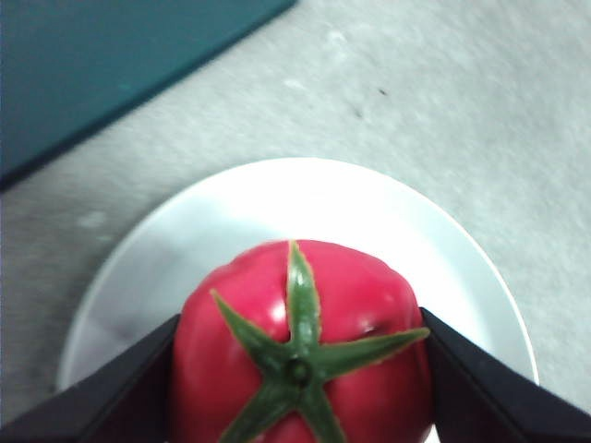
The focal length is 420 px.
Q: Pixel x=177, y=228 — depth? In cm, please. Number only.
A: 18.0
Q: Pixel x=126, y=293 — depth? In cm, please. Number only.
A: 16.6
Q: Pixel x=529, y=213 — depth? In cm, please. Number only.
A: 23.8
Q: Pixel x=336, y=253 — depth? In cm, please. Number only.
A: 12.0
Q: Pixel x=414, y=229 — depth? In cm, please. Number only.
A: 20.5
Q: Pixel x=64, y=45 — depth? In cm, please. Number only.
A: 21.0
Q: Taking depth into account, what's the distance between pixel x=336, y=253 and pixel x=180, y=298? In cm, please. Number only.
A: 8.7
